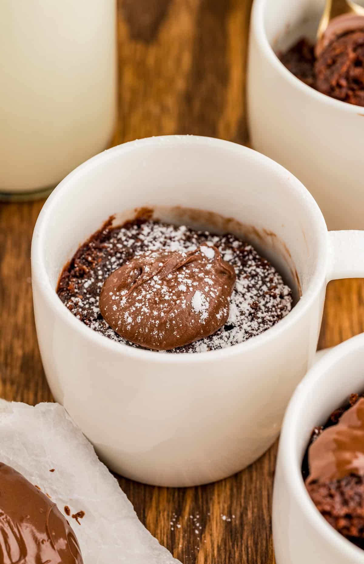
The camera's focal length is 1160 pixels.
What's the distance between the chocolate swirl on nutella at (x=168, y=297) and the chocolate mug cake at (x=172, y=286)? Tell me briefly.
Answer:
About 0.4cm.
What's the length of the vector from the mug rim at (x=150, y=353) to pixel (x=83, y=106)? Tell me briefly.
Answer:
roughly 13.1cm
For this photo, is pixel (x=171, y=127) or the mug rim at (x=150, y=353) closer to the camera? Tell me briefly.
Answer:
The mug rim at (x=150, y=353), it seems.
